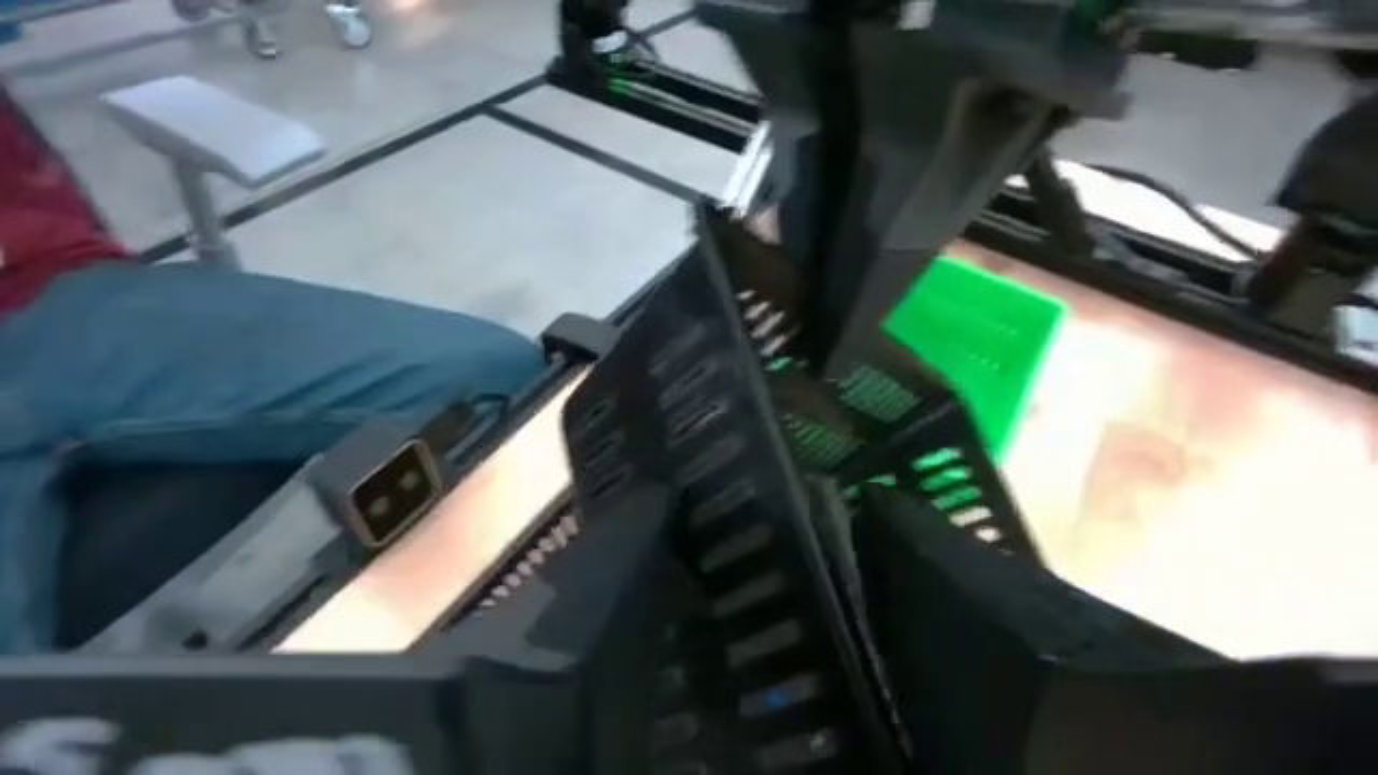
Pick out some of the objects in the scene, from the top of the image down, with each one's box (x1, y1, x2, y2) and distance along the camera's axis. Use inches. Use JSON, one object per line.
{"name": "office chair", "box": [0, 78, 323, 646], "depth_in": 26.0}
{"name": "green plastic basket", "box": [885, 256, 1066, 463], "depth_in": 15.7}

